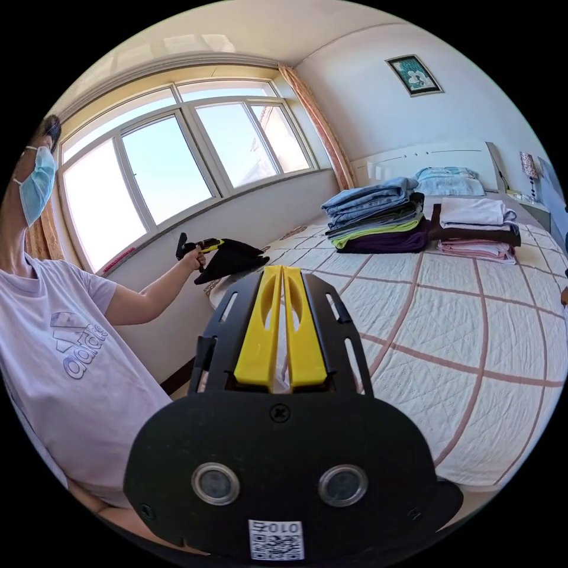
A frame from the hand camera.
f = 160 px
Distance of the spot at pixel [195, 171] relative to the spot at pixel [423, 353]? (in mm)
1747 millimeters.
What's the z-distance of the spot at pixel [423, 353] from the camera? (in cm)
20.3 centimeters.
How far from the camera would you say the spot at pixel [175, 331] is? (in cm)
111.8 centimeters.
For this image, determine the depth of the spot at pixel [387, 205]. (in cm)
41.7 centimeters.
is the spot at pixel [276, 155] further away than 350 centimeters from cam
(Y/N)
N.
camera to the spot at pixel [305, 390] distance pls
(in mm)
60 millimeters.
